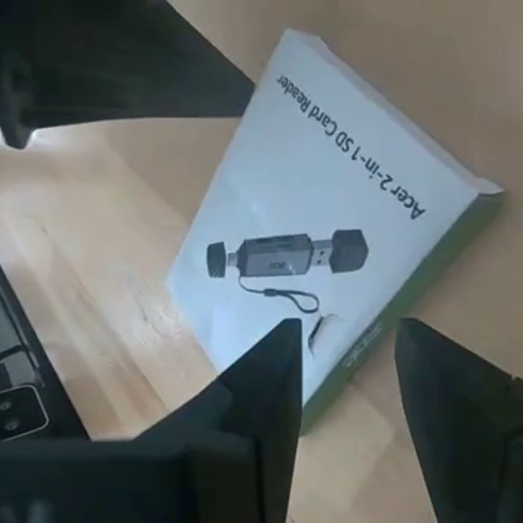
> camera to the white box seen at (315, 234) distance pls
Looks like 144 mm.
> In the image from the wrist camera, what shift lines the gripper up on the white box seen at (315, 234)?
That's 10 mm left and 12 mm up.
